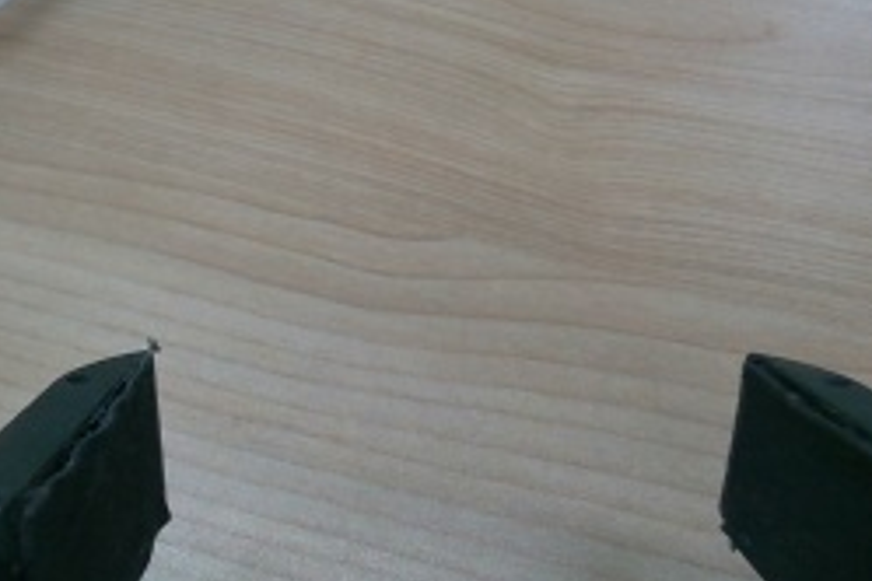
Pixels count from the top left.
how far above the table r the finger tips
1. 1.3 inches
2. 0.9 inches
2.

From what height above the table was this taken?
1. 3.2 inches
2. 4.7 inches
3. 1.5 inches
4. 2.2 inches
2.

